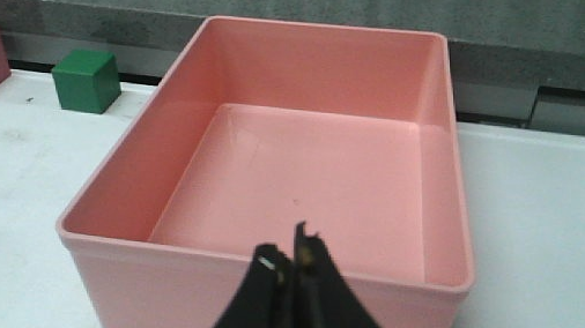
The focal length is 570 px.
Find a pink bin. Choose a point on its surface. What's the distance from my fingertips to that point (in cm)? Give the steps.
Where the fingertips would meet: pixel (295, 286), depth ~ 11.7 cm
Pink bin: pixel (278, 125), depth ~ 58.9 cm
Forward = object depth - fingertip depth = 58.9 - 11.7 = 47.2 cm
Right of the fingertips ~ -0.6 cm
Down from the fingertips ~ -3.7 cm
Total distance = sqrt(forward**2 + right**2 + down**2) = sqrt(47.2**2 + (-0.6)**2 + (-3.7)**2) = 47.3 cm
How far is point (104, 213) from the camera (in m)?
0.384
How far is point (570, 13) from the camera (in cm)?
61.2
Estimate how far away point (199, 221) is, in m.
0.474
